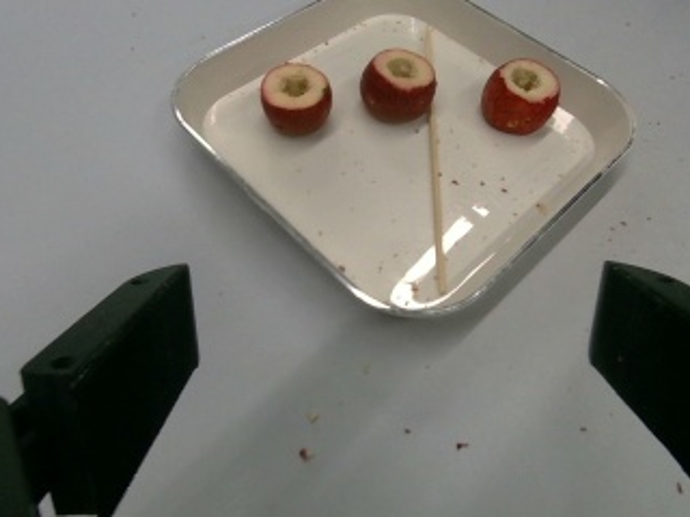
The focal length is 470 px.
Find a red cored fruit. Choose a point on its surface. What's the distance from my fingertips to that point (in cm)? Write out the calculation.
Where the fingertips would meet: pixel (387, 285), depth ≈ 11.2 cm
Red cored fruit: pixel (520, 93), depth ≈ 18.8 cm
Ahead = object depth - fingertip depth = 18.8 - 11.2 = 7.6 cm
Right of the fingertips ≈ 6.1 cm
Down from the fingertips ≈ -7.3 cm
Straight-line distance = √(ahead² + right² + down²) = √(7.6² + 6.1² + (-7.3)²) = 12.2 cm
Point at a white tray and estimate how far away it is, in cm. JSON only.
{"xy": [339, 182], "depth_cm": 18.5}
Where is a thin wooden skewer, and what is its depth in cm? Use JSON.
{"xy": [430, 33], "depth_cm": 23.7}
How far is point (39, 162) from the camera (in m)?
0.188
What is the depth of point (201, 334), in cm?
15.4
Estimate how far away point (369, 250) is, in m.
0.170
